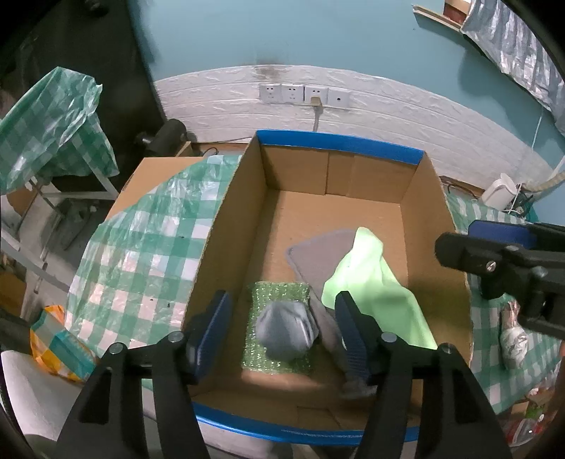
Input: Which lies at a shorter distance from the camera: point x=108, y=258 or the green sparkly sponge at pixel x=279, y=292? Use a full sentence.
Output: Comparing how far point x=108, y=258 and the green sparkly sponge at pixel x=279, y=292 are from the camera, the nearer is the green sparkly sponge at pixel x=279, y=292.
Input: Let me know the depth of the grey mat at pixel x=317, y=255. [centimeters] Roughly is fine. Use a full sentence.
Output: The grey mat at pixel x=317, y=255 sits 26 cm from the camera.
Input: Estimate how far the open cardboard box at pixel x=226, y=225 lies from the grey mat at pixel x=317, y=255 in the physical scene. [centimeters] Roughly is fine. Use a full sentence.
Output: distance from the grey mat at pixel x=317, y=255 to the open cardboard box at pixel x=226, y=225 is roughly 12 cm
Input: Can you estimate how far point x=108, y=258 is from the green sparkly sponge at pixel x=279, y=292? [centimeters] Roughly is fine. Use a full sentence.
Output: From the green sparkly sponge at pixel x=279, y=292 to point x=108, y=258 it is 29 cm.
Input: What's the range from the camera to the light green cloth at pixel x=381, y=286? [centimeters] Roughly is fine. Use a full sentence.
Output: As far as I can tell, the light green cloth at pixel x=381, y=286 is 19 cm from the camera.
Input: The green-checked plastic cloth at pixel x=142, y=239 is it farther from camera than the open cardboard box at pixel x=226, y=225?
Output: Yes.
